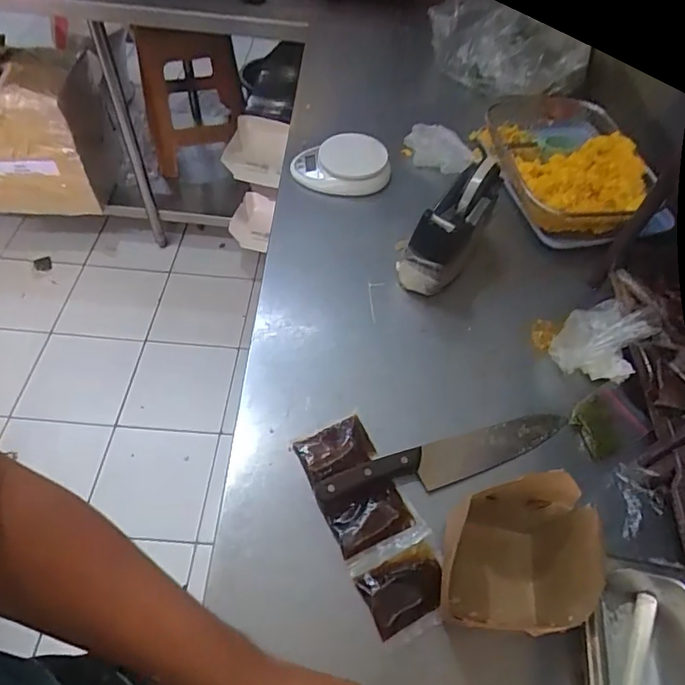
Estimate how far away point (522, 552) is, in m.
0.400
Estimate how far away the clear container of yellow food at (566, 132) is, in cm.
78.3
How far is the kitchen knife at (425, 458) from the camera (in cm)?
52.9
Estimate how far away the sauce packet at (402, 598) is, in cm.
46.3
